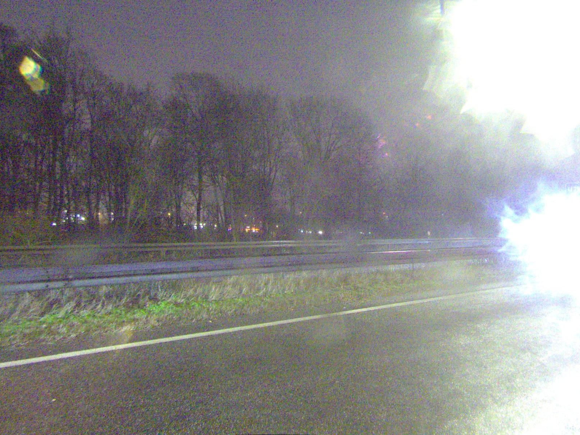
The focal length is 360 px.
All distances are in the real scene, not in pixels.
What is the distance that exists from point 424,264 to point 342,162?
1407 centimetres

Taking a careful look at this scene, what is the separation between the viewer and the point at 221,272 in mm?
6305

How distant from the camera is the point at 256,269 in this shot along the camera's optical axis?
6.64m

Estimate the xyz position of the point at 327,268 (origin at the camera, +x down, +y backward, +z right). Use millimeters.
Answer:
(1116, -8154, 852)

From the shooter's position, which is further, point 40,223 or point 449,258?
point 40,223

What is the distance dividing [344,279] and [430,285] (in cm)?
186

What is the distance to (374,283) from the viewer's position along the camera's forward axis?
799 centimetres

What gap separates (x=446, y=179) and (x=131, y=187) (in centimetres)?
4690

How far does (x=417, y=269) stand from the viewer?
935cm

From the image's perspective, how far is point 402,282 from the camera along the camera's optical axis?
822cm

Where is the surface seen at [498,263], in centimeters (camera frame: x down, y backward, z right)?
(135, -1119, 639)

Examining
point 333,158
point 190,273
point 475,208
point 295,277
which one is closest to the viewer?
point 190,273

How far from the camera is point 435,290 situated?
25.2 feet

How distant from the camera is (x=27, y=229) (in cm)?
1552

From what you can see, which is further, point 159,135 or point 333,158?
point 333,158

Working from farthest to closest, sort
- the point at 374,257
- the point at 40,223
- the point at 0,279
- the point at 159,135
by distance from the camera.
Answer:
1. the point at 159,135
2. the point at 40,223
3. the point at 374,257
4. the point at 0,279

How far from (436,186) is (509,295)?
52.3 m

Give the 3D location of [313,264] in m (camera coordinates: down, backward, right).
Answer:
(0.93, -7.37, 0.48)

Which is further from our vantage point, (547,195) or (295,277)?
(547,195)

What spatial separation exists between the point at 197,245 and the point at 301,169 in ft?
33.5

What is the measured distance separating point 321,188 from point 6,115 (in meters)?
21.6

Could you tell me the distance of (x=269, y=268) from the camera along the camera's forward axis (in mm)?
6774

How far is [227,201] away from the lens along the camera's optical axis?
25810mm
